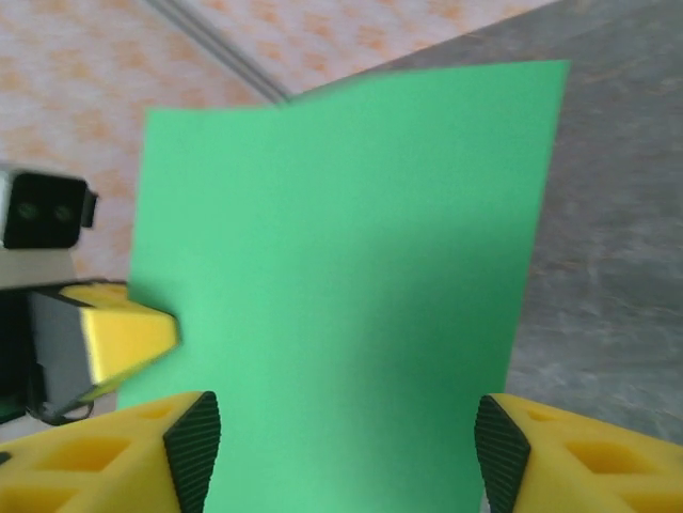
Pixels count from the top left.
What depth does the camera see the green paper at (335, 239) at (centimeters)?
Answer:
Roughly 15.0 cm.
The gripper should point straight at the green paper. How far must it move in each in-plane direction (centimeters)?
Answer:
Left 0.4 cm, up 1.1 cm.
